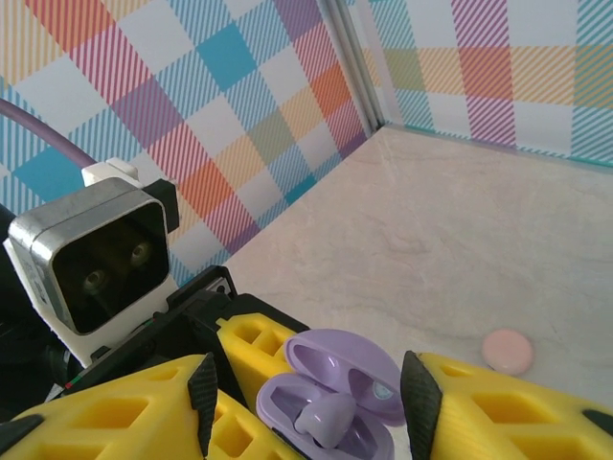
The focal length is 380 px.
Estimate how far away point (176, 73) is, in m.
0.636
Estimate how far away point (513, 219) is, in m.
0.536
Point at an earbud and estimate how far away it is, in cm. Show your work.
Position in the image: (327, 417)
Edge pixels: (313, 438), (341, 394)
Size in the image = √((341 - 313)² + (438 - 394)²) = 52 px
Actual size ≈ 1.4 cm
Depth = focal length · actual size / size in the image = 380 · 1.4 / 52 = 10.2 cm
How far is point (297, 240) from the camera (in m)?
0.707
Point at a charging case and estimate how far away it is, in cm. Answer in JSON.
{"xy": [330, 359], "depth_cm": 11.9}
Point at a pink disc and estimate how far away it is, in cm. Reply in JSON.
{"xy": [508, 352], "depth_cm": 40.3}
